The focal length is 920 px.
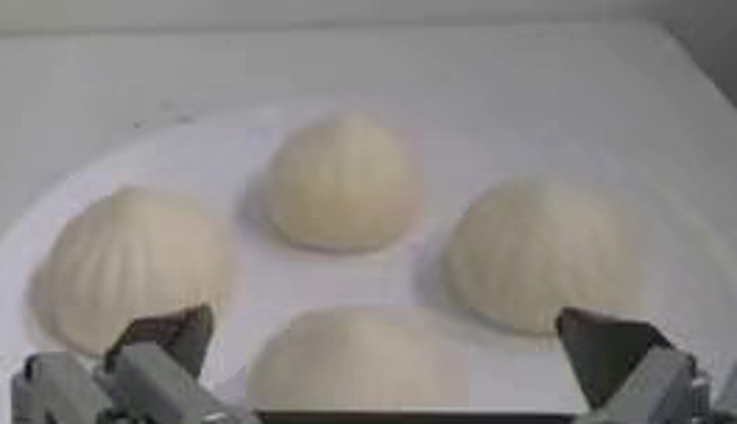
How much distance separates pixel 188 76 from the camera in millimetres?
530

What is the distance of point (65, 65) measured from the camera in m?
0.533

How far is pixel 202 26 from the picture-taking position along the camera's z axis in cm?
56.0

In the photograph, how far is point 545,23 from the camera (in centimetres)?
57.3

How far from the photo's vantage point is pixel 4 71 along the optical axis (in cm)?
53.1
